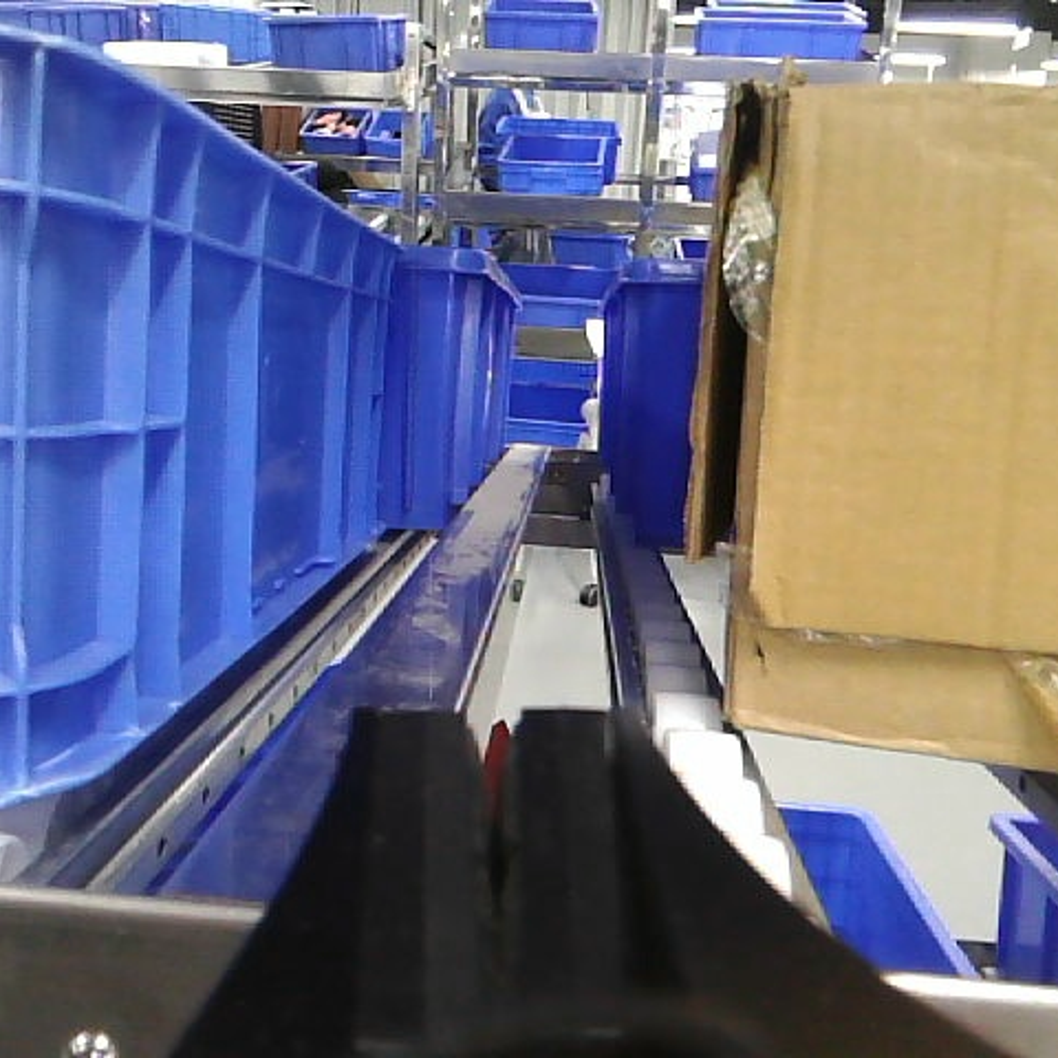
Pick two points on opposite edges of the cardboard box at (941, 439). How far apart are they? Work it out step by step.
Physical span ~ 18.9 cm
Endpoints: (941, 84), (941, 754)
Span in pixels = 754 - 84 = 670 px
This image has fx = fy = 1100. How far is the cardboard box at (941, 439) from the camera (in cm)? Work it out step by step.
Depth = focal length * physical span / span in pixels = 1100 * 18.9 / 670 = 31.0 cm
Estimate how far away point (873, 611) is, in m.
0.313
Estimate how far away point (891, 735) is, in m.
0.326
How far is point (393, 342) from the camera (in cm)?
63.5
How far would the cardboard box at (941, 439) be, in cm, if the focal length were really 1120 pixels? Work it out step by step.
Depth = focal length * physical span / span in pixels = 1120 * 18.9 / 670 = 31.6 cm
